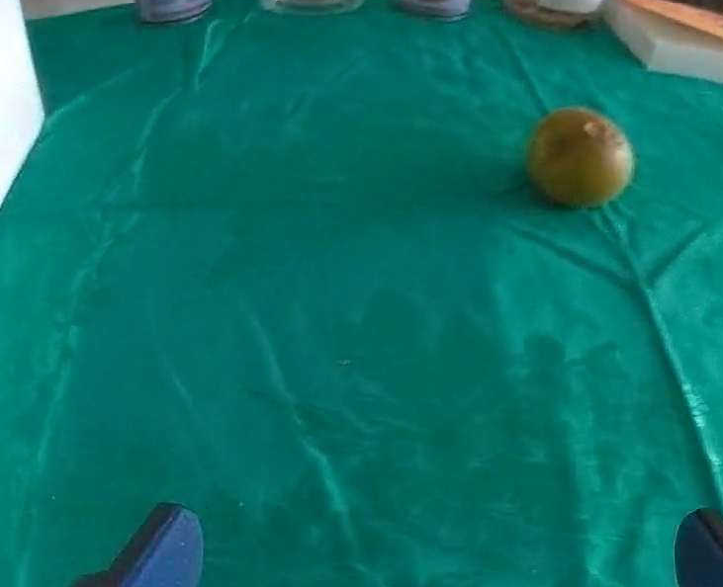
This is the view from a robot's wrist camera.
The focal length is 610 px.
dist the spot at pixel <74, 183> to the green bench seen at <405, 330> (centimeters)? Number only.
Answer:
19.1
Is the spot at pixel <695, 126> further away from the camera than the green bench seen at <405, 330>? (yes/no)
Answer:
yes
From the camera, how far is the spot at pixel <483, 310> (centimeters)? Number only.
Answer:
23.7
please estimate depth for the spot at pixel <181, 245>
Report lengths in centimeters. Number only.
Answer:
25.8
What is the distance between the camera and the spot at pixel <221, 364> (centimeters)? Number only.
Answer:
21.6
